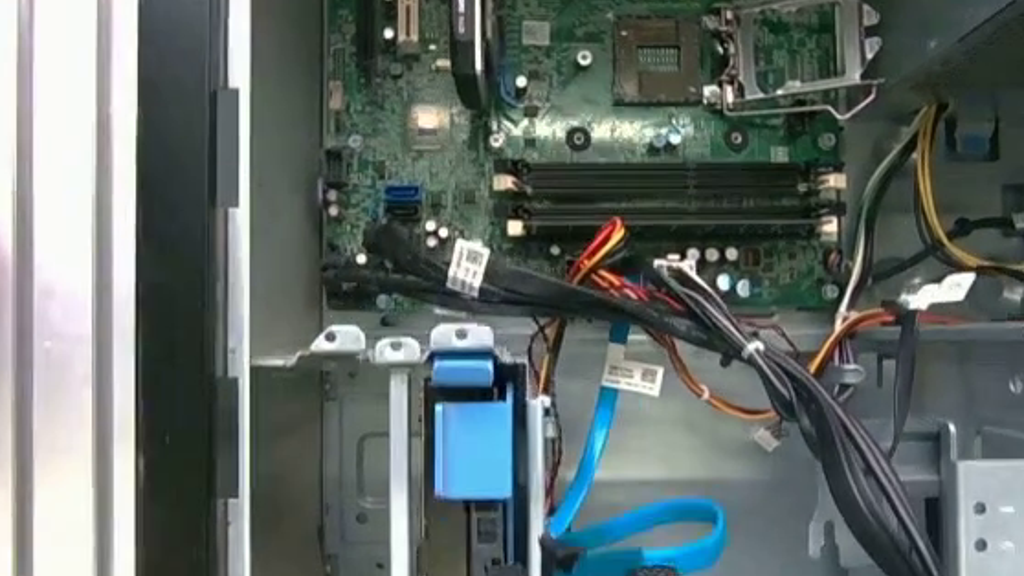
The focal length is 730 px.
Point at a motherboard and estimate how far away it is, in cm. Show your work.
Location: (566, 50)
Endpoints: (325, 81), (850, 91)
Apparent span = sqrt((850 - 325)**2 + (91 - 81)**2) = 525 px
True span ~ 24.2 cm
Depth = focal length * true span / apparent span = 730 * 24.2 / 525 = 33.6 cm
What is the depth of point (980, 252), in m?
0.354
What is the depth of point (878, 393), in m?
0.308
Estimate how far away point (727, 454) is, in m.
0.358
